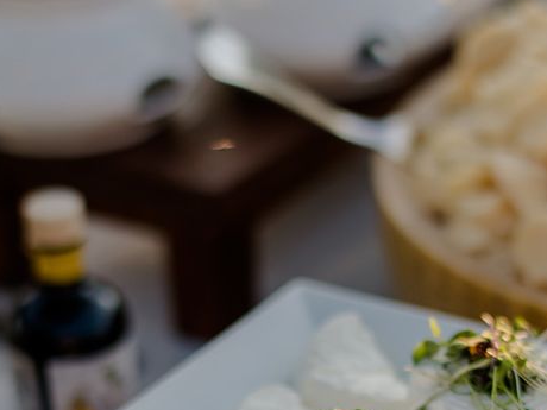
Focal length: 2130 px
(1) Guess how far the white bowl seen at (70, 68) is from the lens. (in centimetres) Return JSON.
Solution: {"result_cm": 153.4}
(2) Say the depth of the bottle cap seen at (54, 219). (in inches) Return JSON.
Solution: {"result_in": 53.2}
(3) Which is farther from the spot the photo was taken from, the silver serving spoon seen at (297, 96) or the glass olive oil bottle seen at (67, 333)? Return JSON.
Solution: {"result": "silver serving spoon"}
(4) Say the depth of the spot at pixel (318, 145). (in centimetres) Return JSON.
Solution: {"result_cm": 162.4}
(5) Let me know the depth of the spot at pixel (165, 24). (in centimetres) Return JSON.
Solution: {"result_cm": 157.5}
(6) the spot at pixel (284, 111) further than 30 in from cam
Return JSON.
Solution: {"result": true}
